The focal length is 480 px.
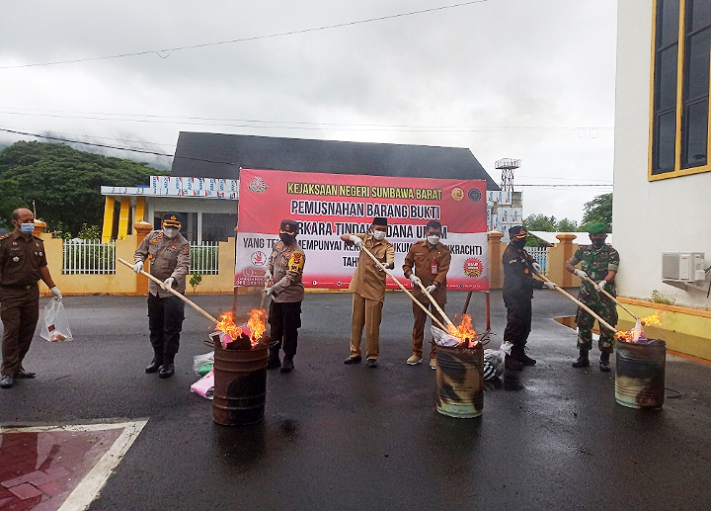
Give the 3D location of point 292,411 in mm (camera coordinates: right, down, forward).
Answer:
(-586, 1459, 4516)

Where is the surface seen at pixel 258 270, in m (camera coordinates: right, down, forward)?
(-1.59, 0.24, 7.88)

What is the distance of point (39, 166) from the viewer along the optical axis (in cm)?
3184

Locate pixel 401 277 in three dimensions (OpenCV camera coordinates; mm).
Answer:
(798, 378, 8391)

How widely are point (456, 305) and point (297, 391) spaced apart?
27.2 ft

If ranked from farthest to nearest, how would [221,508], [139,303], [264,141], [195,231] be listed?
[264,141], [195,231], [139,303], [221,508]

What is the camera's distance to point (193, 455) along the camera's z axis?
357 centimetres

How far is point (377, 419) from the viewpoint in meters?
4.38

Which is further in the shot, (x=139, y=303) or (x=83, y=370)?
(x=139, y=303)

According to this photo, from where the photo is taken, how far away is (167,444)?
12.3ft

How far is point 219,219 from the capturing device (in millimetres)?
21109

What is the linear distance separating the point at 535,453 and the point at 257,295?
699 centimetres

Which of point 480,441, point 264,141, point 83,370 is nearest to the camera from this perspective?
point 480,441

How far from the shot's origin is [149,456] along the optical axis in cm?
355

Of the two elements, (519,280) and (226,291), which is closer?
(519,280)

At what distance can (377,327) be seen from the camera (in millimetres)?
6277

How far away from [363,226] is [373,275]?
7.13ft

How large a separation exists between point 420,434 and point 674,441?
2084 millimetres

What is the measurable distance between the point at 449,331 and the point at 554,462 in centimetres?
160

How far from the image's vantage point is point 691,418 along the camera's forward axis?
4.50m

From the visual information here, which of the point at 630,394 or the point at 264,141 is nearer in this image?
the point at 630,394

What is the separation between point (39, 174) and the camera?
31.0 metres

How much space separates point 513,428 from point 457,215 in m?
4.94
